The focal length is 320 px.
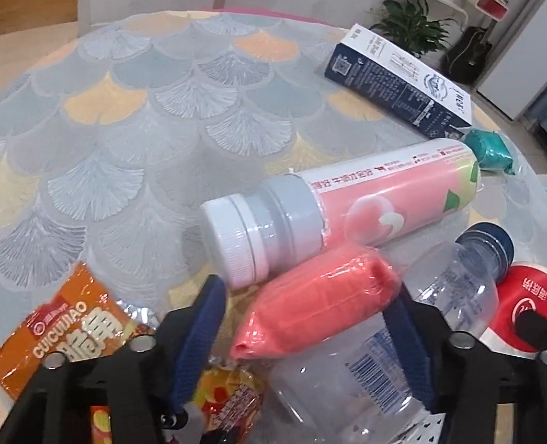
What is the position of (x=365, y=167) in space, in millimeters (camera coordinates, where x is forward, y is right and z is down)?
(148, 44, -26)

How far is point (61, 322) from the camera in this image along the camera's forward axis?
0.113 meters

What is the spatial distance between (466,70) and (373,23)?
3.334ft

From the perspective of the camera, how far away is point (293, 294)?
0.311 feet

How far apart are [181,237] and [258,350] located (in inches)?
3.23

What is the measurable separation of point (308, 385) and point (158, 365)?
0.175ft

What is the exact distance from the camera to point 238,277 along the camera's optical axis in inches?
4.90

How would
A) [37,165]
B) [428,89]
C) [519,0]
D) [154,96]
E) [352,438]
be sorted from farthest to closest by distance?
[519,0], [428,89], [154,96], [37,165], [352,438]

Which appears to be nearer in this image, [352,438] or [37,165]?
[352,438]

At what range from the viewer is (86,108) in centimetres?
17.5

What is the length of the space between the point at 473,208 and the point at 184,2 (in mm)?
1662

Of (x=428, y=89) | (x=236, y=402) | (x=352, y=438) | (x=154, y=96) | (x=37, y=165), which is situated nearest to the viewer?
(x=352, y=438)

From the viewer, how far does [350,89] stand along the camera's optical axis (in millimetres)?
253

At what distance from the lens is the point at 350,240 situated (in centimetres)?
13.9

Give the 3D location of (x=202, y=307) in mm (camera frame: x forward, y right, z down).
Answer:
(96, -22, 27)

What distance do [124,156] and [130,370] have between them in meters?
0.133

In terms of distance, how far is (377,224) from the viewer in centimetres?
14.3

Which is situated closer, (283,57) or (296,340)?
(296,340)

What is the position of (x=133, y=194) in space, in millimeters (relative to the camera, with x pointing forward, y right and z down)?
(160, -75, -14)

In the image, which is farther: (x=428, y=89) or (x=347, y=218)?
(x=428, y=89)

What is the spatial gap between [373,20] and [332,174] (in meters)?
2.031

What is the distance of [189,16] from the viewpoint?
248 millimetres

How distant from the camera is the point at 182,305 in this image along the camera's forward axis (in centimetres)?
14.1
